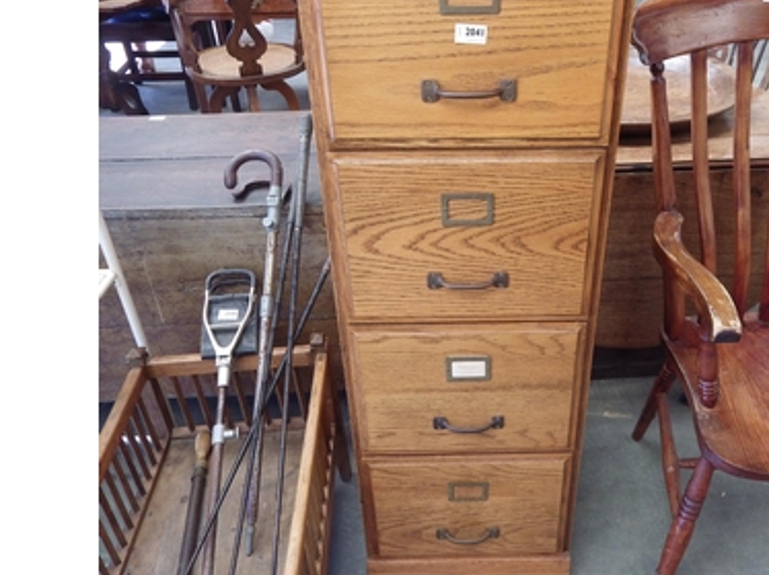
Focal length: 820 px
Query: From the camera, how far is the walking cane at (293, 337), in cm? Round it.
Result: 159cm
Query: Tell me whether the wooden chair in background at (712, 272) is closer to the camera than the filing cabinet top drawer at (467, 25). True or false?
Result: false
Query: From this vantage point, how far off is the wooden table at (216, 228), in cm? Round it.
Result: 164cm
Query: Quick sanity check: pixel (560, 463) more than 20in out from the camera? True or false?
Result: true
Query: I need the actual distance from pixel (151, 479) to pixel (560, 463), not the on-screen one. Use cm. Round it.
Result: 84cm
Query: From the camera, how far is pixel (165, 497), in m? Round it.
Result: 1.65m
